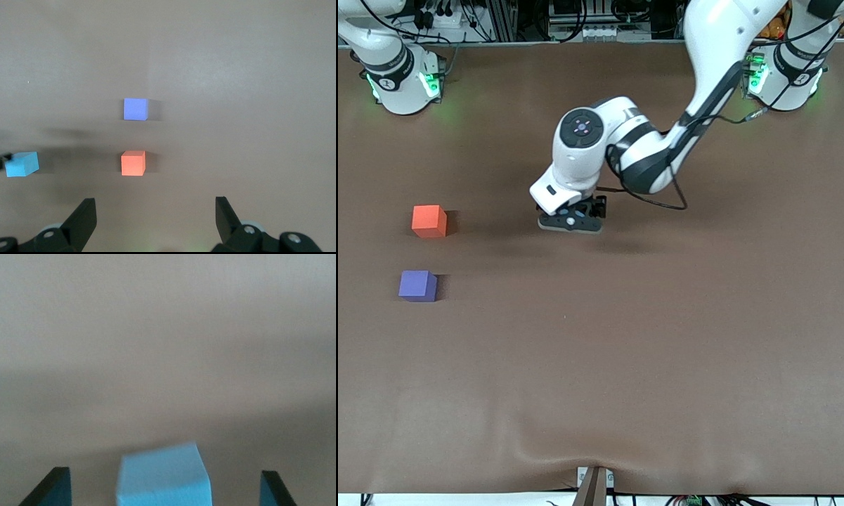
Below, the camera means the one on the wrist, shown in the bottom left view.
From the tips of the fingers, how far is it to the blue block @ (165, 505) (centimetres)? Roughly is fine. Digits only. 3
